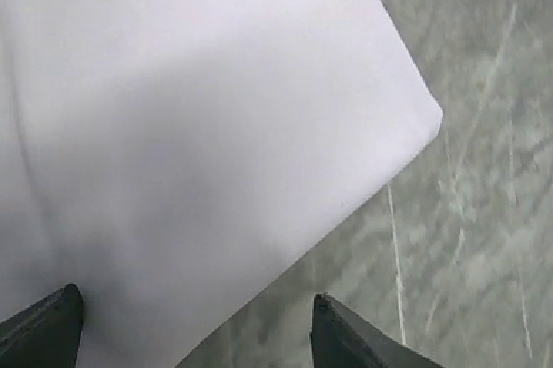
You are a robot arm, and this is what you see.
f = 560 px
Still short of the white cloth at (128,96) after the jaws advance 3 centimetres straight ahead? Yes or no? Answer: yes
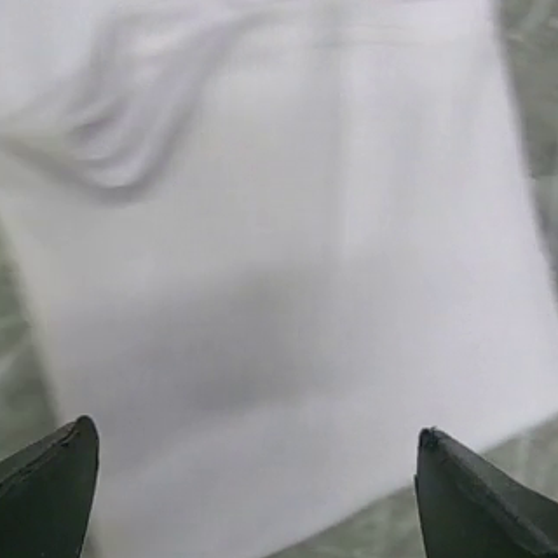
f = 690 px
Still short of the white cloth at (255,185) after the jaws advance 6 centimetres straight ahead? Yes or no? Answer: yes
